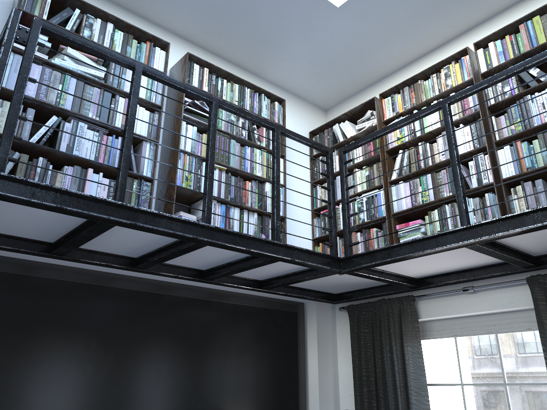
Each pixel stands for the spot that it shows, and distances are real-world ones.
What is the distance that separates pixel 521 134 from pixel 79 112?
291cm

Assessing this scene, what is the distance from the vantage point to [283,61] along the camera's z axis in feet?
14.5

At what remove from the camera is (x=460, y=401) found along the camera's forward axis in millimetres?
3432

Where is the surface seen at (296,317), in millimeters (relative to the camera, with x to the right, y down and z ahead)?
(206, 1168, 4190)

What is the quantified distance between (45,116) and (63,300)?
1170 millimetres

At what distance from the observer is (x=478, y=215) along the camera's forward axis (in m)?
3.26

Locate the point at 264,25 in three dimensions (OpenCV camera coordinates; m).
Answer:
(-0.07, -1.36, 4.00)

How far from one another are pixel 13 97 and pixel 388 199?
2834 millimetres

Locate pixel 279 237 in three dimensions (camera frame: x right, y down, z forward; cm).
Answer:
(3, 32, 290)

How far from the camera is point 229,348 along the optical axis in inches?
144

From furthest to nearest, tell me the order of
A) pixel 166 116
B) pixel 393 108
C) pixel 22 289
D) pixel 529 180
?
pixel 393 108
pixel 166 116
pixel 529 180
pixel 22 289

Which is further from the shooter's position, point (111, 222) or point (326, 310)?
point (326, 310)

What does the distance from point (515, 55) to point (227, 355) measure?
3.04 m

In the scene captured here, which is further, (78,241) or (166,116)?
(166,116)

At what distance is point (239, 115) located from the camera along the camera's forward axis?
3033mm

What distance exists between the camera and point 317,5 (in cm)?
379

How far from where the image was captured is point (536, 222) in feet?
7.61

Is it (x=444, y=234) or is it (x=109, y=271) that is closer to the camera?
(x=444, y=234)

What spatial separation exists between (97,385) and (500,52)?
3.57 meters

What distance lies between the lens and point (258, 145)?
12.9ft

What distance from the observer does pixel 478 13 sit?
386cm

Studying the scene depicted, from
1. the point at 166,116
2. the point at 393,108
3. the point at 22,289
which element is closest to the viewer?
the point at 22,289

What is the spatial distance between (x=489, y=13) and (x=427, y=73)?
676 mm
